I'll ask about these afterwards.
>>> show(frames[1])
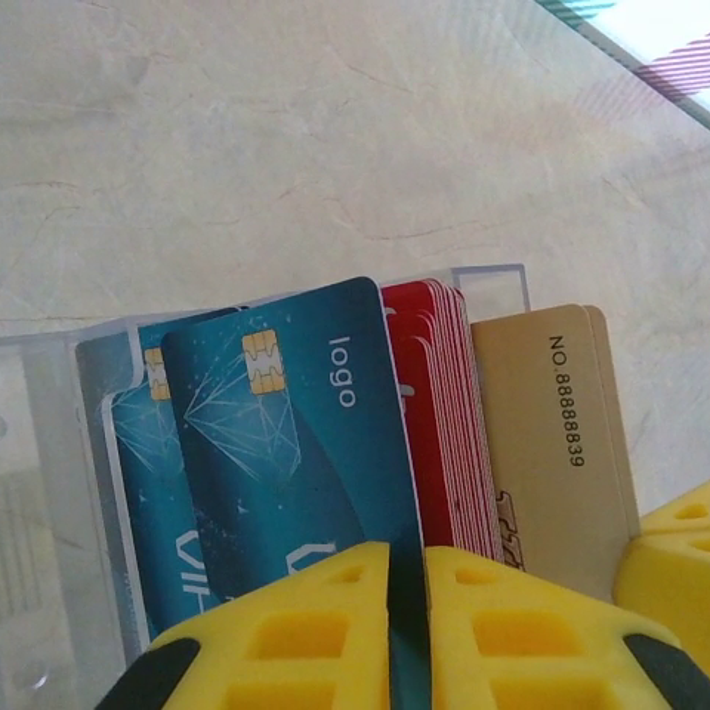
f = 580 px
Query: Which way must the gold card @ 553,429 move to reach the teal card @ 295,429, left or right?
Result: left
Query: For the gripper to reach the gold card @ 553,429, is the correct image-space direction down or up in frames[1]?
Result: up
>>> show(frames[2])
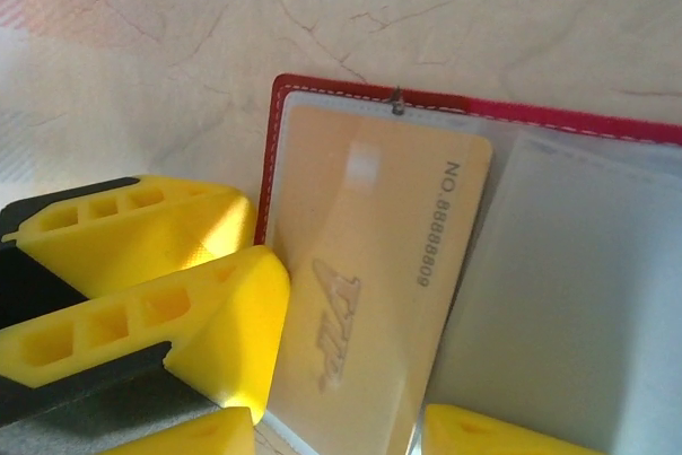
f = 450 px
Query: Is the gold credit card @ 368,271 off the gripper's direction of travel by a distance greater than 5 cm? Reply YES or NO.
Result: NO
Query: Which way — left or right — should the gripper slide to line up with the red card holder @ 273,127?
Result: left
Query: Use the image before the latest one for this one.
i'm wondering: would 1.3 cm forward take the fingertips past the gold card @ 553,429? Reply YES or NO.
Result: NO
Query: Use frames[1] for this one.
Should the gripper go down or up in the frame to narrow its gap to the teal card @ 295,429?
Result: up
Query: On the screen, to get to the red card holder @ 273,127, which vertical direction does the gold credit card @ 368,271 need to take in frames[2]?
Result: up
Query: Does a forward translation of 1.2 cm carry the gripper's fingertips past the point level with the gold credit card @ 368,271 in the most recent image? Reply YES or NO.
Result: NO
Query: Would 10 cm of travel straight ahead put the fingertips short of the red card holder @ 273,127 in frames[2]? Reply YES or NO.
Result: NO
